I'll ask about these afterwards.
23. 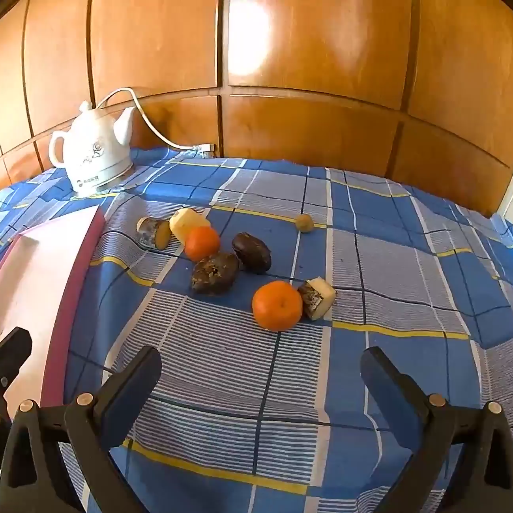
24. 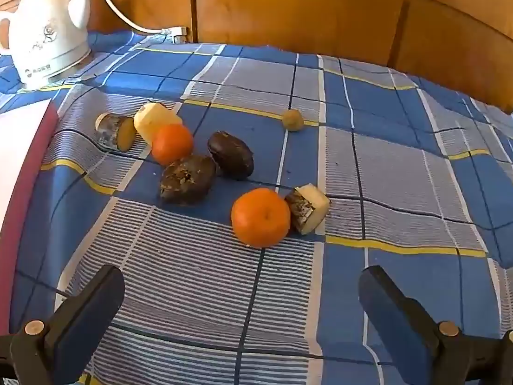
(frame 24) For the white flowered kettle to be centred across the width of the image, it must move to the right.
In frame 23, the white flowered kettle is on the left.
